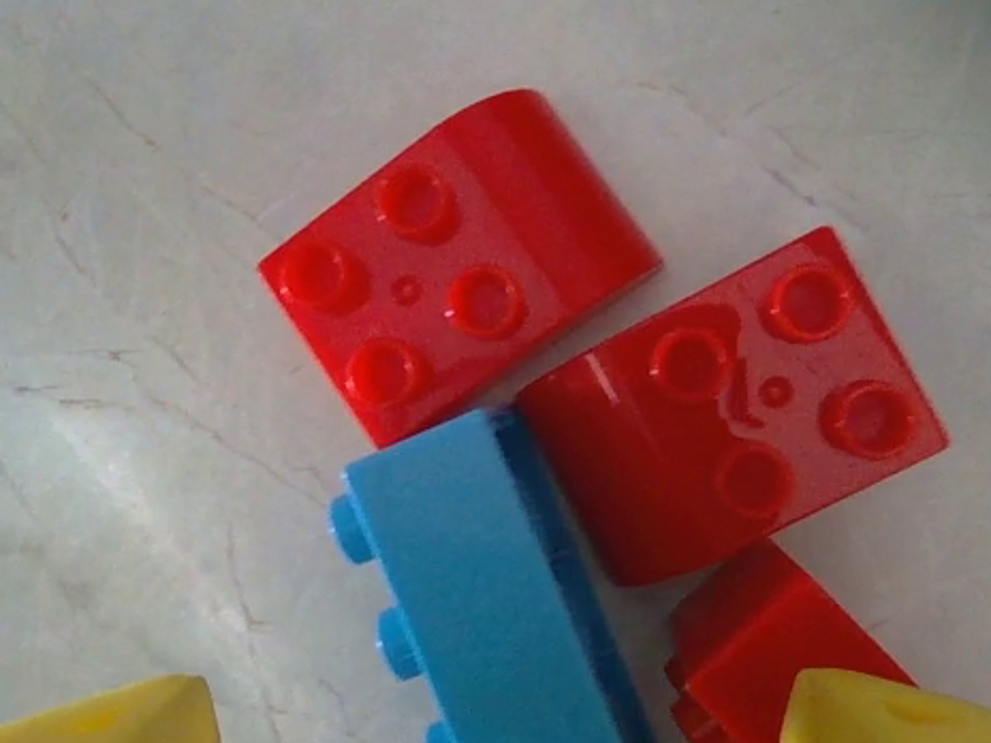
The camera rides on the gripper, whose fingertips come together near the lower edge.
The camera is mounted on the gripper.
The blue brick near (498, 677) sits 0.6 centimetres from the gripper's fingertips.
